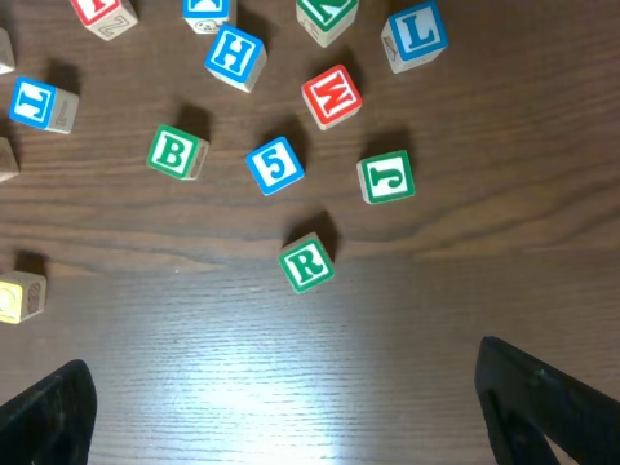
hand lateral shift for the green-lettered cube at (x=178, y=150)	0.064 m left
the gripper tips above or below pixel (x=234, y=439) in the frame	above
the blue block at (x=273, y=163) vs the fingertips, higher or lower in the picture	higher
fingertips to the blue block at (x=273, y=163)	0.200 m
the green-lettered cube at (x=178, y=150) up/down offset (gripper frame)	0.003 m up
